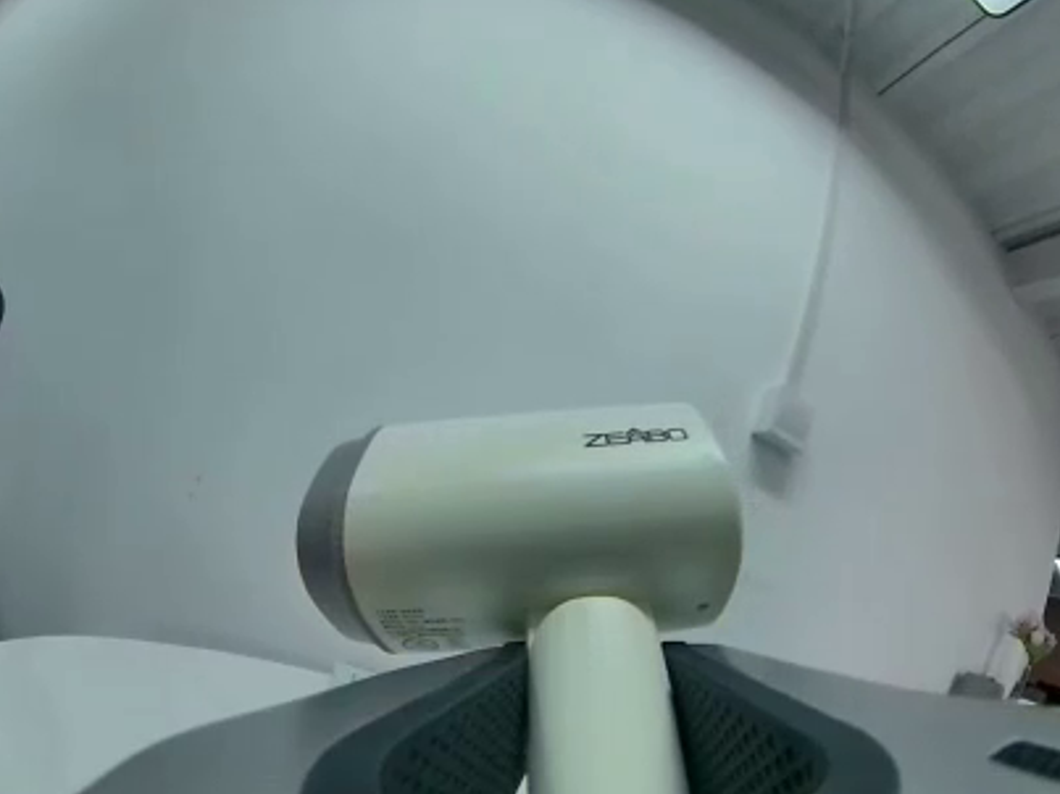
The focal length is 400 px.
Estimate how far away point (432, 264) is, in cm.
48.3
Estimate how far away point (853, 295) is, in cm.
70.1
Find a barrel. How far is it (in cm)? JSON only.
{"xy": [535, 529], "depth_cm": 9.1}
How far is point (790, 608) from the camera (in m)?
0.634
